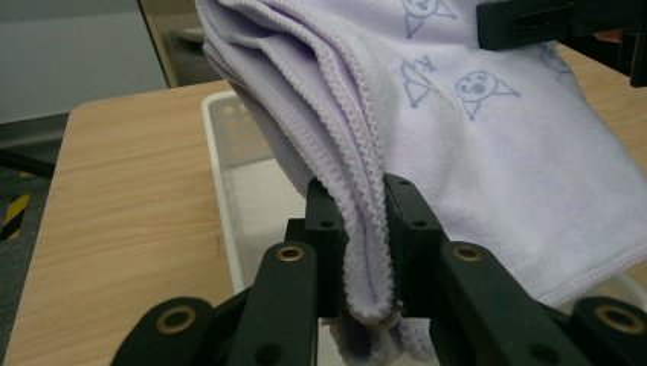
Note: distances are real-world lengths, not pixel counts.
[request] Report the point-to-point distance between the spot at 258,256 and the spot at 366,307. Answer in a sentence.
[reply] My estimate is 21.3 centimeters.
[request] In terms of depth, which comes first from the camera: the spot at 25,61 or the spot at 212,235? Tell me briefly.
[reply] Should be the spot at 212,235.
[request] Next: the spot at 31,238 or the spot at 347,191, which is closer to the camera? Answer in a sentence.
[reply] It looks like the spot at 347,191 is nearer.
